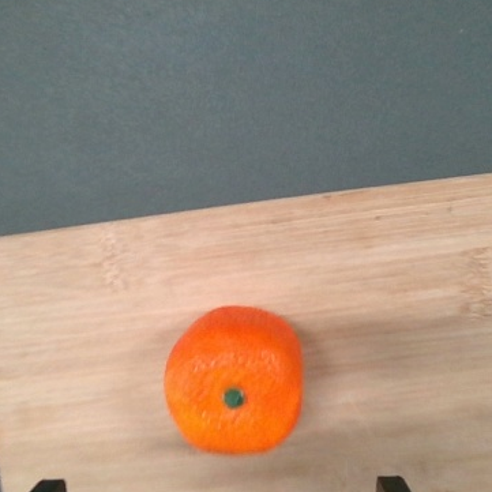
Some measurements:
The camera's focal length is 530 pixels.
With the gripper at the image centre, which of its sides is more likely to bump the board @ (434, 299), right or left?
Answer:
Right.
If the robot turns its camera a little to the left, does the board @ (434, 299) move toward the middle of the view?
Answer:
No.
